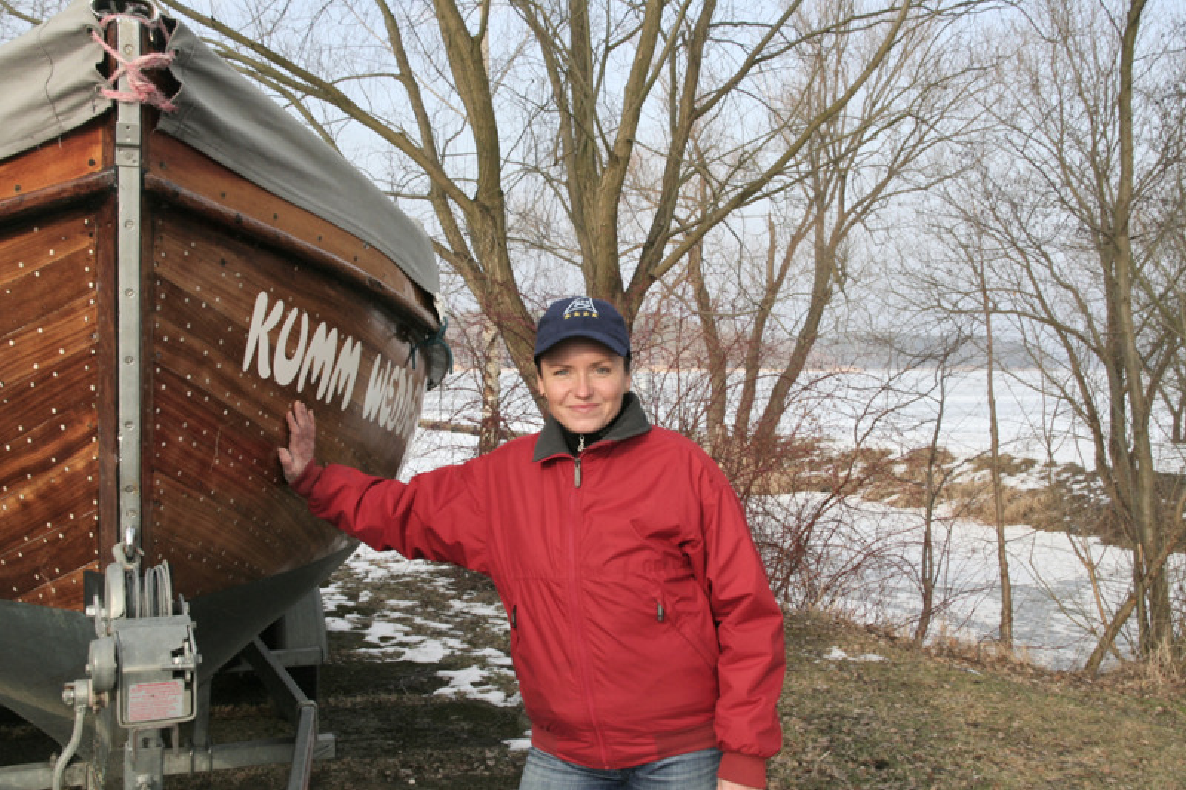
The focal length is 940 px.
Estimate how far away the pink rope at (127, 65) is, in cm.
193.2
